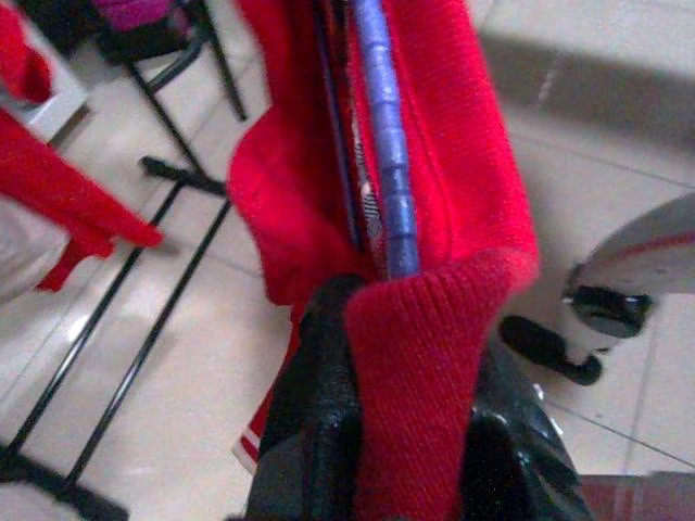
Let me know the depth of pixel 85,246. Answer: About 71.1cm.
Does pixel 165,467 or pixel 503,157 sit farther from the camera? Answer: Pixel 165,467.
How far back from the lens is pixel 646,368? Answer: About 76.8cm.
